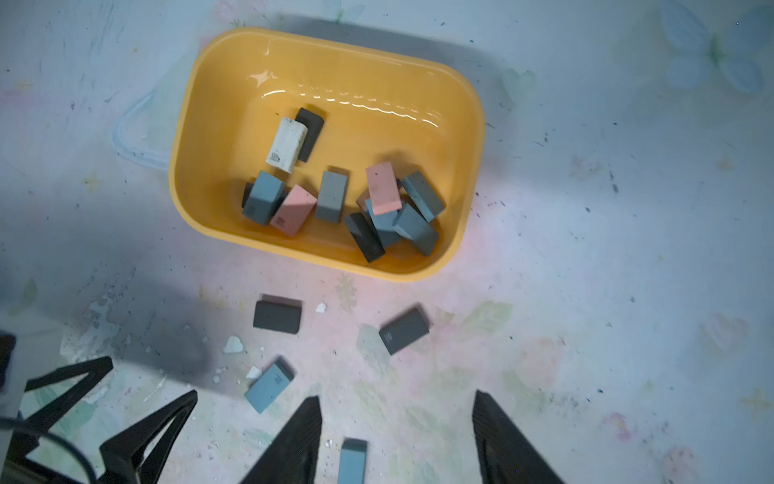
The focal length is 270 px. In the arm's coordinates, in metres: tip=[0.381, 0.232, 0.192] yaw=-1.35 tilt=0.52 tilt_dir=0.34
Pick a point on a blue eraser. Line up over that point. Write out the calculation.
Blue eraser: pixel (383, 220)
Going straight down, the gripper lands at: (403, 315)
Gap right in the picture: about -0.019 m
Gap up in the picture: about 0.084 m
Picture right, in the arm's axes = (cos(yaw), sin(yaw)) = (cos(-1.35), sin(-1.35)) = (0.219, -0.976)
Picture up, in the arm's axes = (-sin(yaw), cos(yaw)) = (0.976, 0.219)
Move = gap right * picture right + gap up * picture up = -0.019 * (0.219, -0.976) + 0.084 * (0.976, 0.219) = (0.078, 0.037) m
New position = tip + move = (0.381, 0.232) + (0.078, 0.037) = (0.459, 0.269) m
Distance to move = sqrt(0.078^2 + 0.037^2) = 0.086 m
Already lined up (within 0.02 m)? 0.086 >= 0.02, so no
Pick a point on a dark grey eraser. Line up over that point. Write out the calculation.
Dark grey eraser: pixel (409, 326)
Going straight down, the gripper lands at: (403, 315)
Gap right in the picture: about 0.006 m
Gap up in the picture: about -0.010 m
Picture right, in the arm's axes = (cos(yaw), sin(yaw)) = (cos(-1.35), sin(-1.35)) = (0.219, -0.976)
Picture up, in the arm's axes = (-sin(yaw), cos(yaw)) = (0.976, 0.219)
Move = gap right * picture right + gap up * picture up = 0.006 * (0.219, -0.976) + (-0.010) * (0.976, 0.219) = (-0.008, -0.008) m
New position = tip + move = (0.381, 0.232) + (-0.008, -0.008) = (0.373, 0.224) m
Distance to move = sqrt((-0.008)^2 + (-0.008)^2) = 0.011 m
Already lined up (within 0.02 m)? 0.011 < 0.02, so yes
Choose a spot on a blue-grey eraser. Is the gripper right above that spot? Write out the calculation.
Blue-grey eraser: pixel (423, 195)
Going straight down, the gripper lands at: (403, 315)
Gap right in the picture: about 0.019 m
Gap up in the picture: about 0.107 m
Picture right, in the arm's axes = (cos(yaw), sin(yaw)) = (cos(-1.35), sin(-1.35)) = (0.219, -0.976)
Picture up, in the arm's axes = (-sin(yaw), cos(yaw)) = (0.976, 0.219)
Move = gap right * picture right + gap up * picture up = 0.019 * (0.219, -0.976) + 0.107 * (0.976, 0.219) = (0.109, 0.005) m
New position = tip + move = (0.381, 0.232) + (0.109, 0.005) = (0.490, 0.237) m
Distance to move = sqrt(0.109^2 + 0.005^2) = 0.109 m
Lined up (within 0.02 m)? 0.109 >= 0.02, so no
